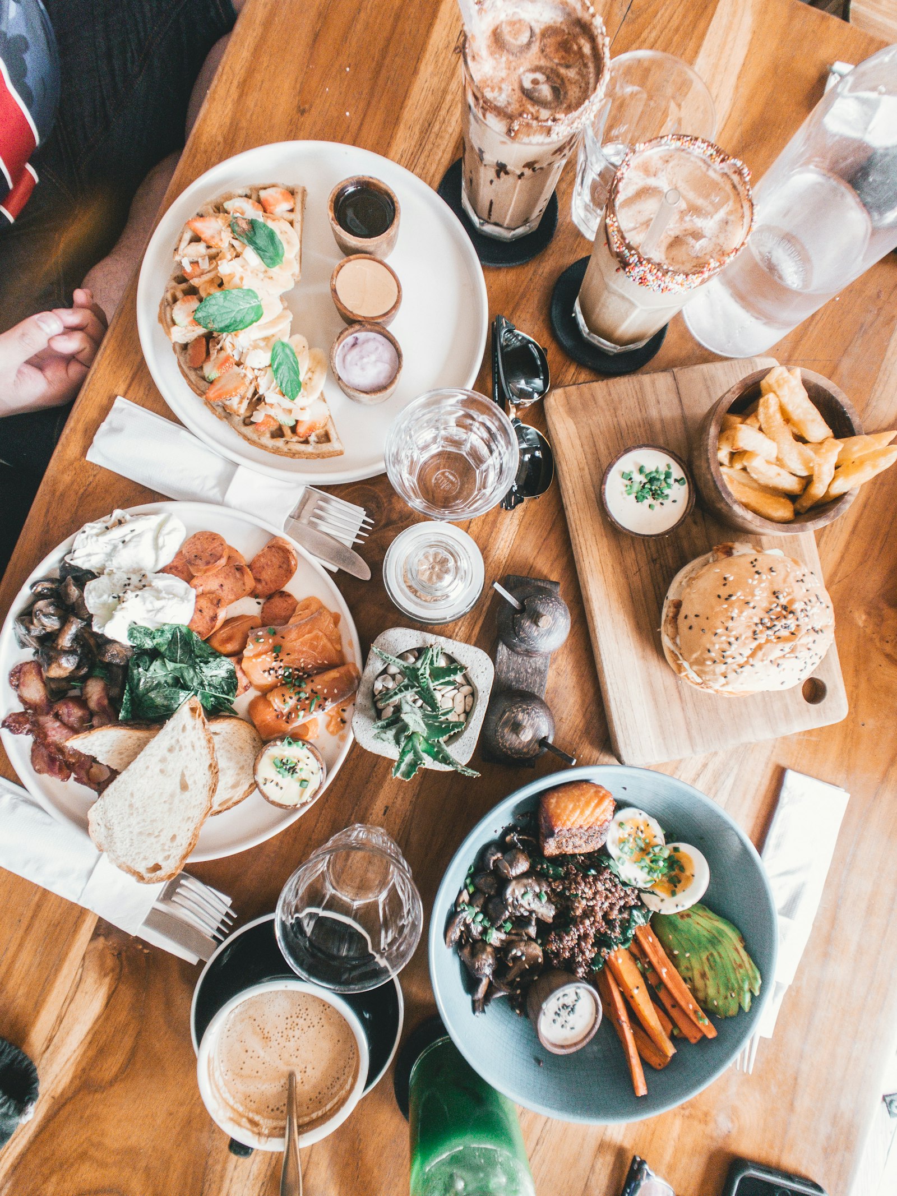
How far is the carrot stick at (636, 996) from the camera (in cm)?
71.5
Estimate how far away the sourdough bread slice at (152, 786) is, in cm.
70.3
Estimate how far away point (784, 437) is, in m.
0.664
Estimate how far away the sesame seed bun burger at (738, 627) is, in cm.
68.5
